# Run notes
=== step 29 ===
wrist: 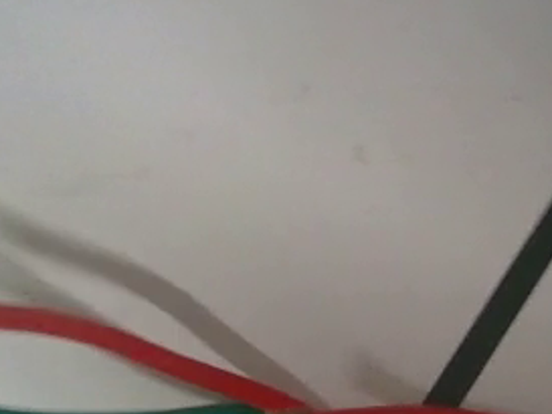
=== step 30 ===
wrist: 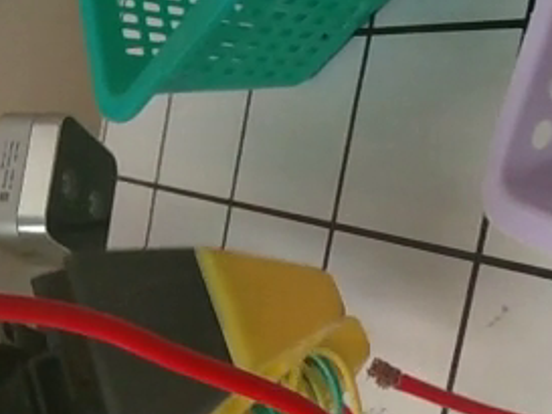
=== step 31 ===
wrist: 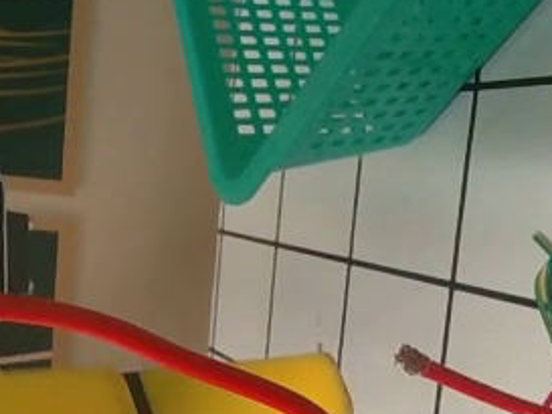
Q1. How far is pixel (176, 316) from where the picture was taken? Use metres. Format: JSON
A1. {"result_m": 0.749}

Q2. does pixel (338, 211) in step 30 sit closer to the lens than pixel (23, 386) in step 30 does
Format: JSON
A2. {"result": false}

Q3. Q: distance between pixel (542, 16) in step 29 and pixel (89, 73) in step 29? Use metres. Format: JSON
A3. {"result_m": 0.052}

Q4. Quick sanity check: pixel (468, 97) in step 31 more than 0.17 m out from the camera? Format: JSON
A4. {"result": true}

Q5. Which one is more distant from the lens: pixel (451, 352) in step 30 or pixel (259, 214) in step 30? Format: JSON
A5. {"result": "pixel (259, 214) in step 30"}

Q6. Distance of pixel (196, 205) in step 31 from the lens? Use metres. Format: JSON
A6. {"result_m": 0.742}

